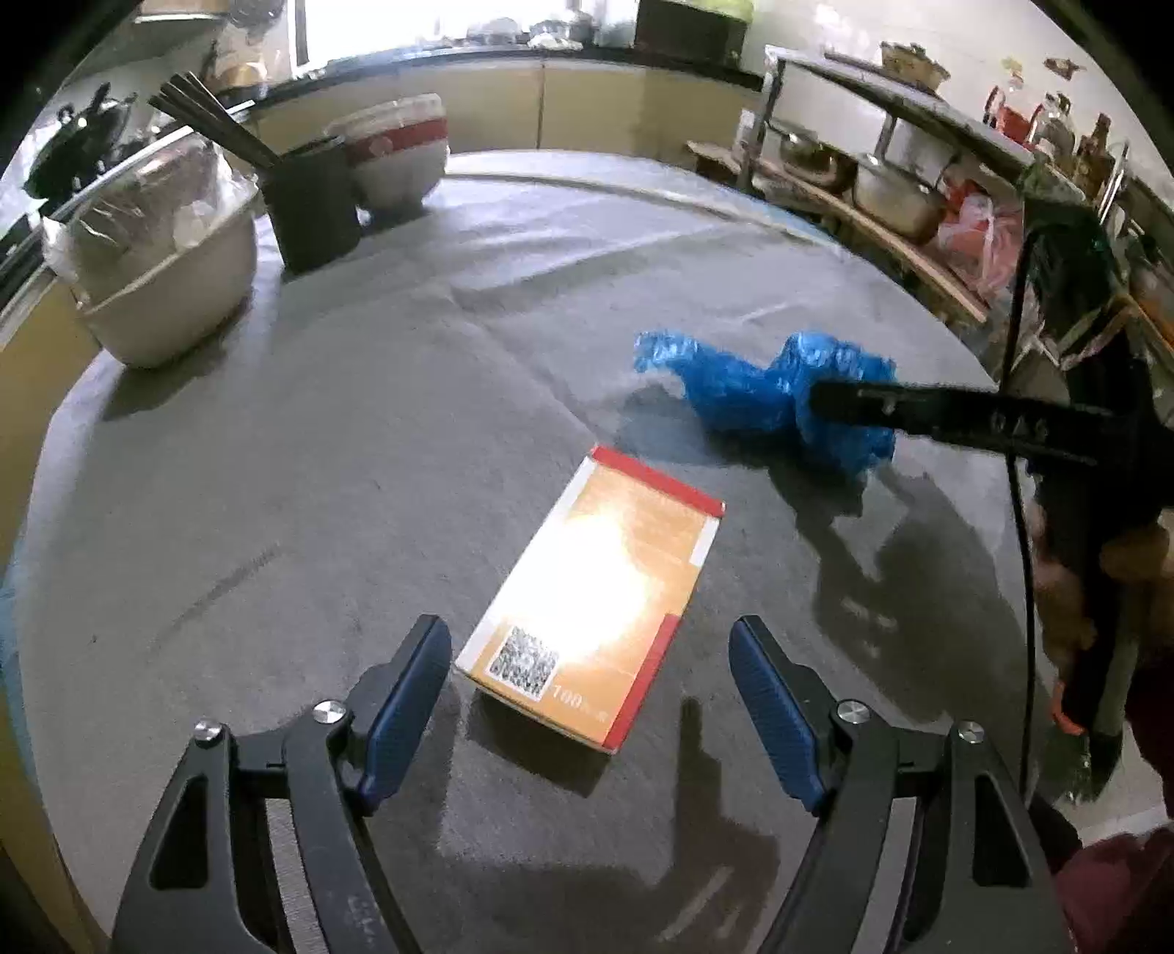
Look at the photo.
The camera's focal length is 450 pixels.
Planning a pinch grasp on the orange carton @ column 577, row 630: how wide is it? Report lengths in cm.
4.5
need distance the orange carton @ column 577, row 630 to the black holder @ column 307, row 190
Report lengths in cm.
35.9
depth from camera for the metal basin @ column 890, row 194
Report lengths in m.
0.537
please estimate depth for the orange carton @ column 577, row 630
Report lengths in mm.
110
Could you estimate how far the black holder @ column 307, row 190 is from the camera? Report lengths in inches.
9.0
